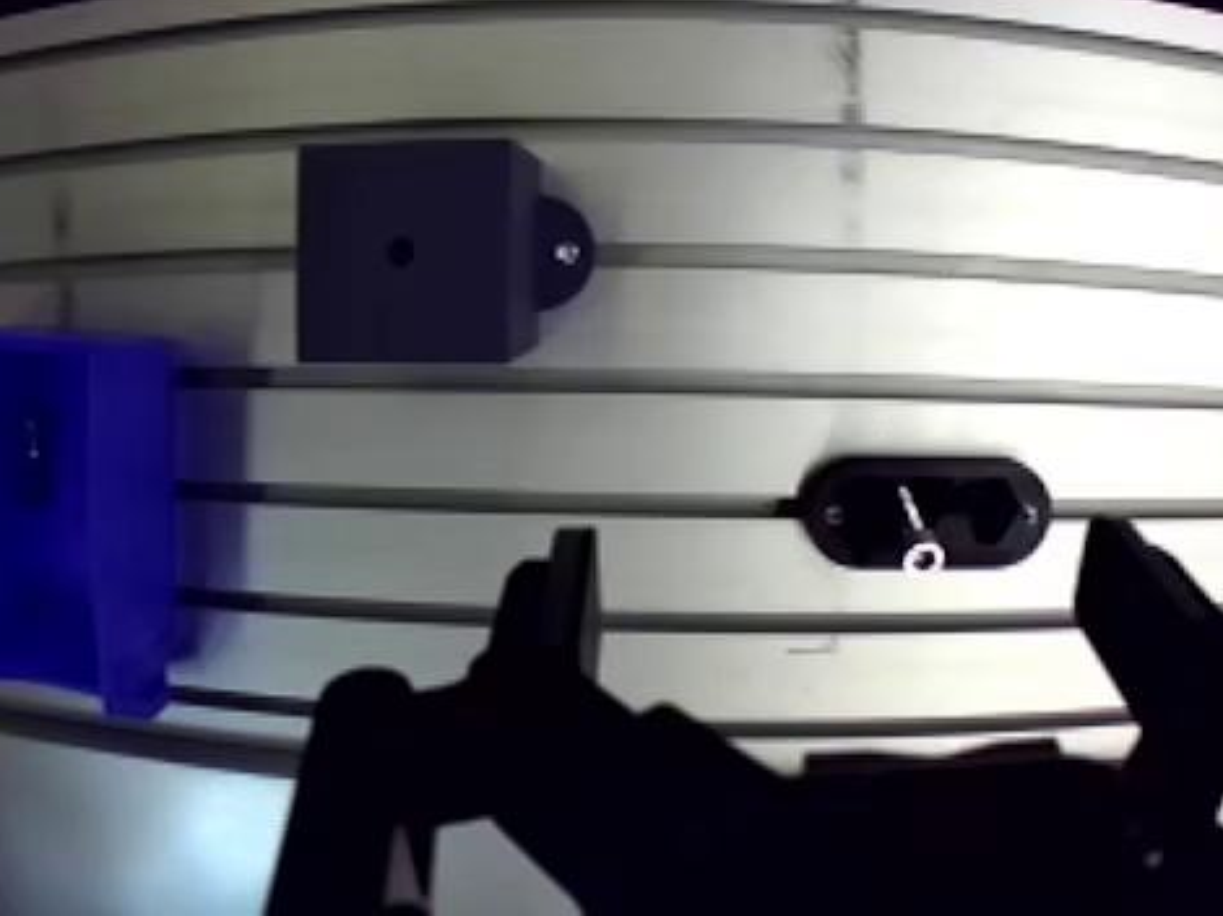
To grasp the dark block, what opening width is needed? Give it in centimetres. Answer in JSON. -> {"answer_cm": 7.3}
I want to know how far the black oval bracket located at [992, 498] is from the slotted table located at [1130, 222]. Give it in centimetres. Answer in JSON. -> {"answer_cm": 13.3}
So how far away from us is the dark block in this picture? Give it in centimetres. Answer in JSON. -> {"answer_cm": 32.1}
